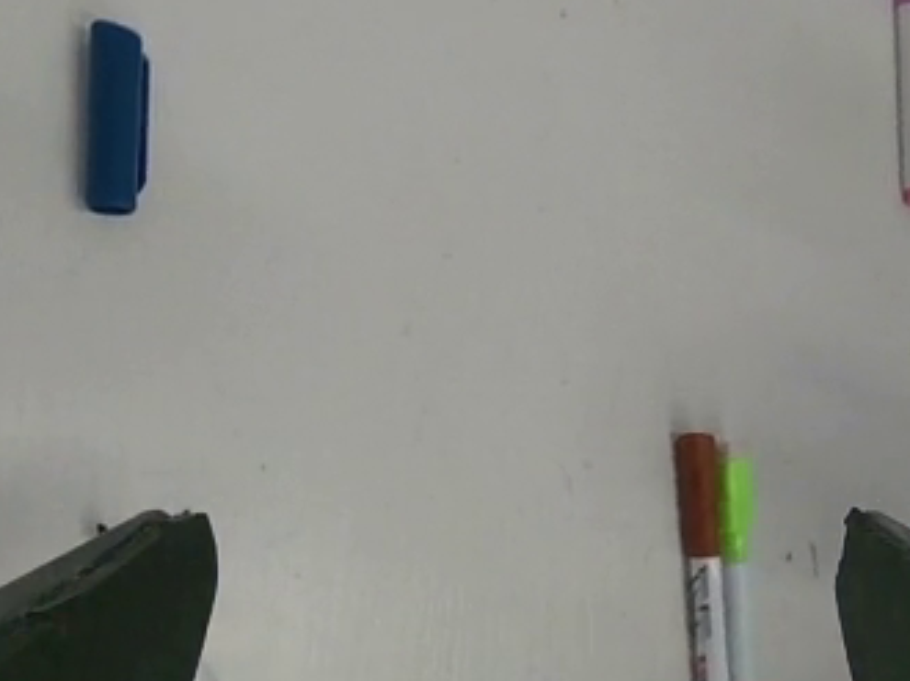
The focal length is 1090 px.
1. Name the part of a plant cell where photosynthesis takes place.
The chloroplast
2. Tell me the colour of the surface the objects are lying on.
The surface is a pale greyish white.
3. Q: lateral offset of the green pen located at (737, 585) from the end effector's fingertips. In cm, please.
right 7.5 cm
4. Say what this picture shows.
It shows a pale surface with a loose blue pen cap and a few pens or markers on it, seen between two dark gripper fingers.
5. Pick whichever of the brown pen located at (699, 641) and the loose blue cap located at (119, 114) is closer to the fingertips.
the loose blue cap
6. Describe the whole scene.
A pale, slightly marked surface fills the view, with a blue cap at the upper left and two capped pens, one brown and one lime green, side by side at the lower right. Part of a pinkish-edged object shows at the upper right edge. Two dark gripper fingers reach in from the bottom corners.
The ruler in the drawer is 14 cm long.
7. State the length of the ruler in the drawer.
The ruler in the drawer is 14 cm long.
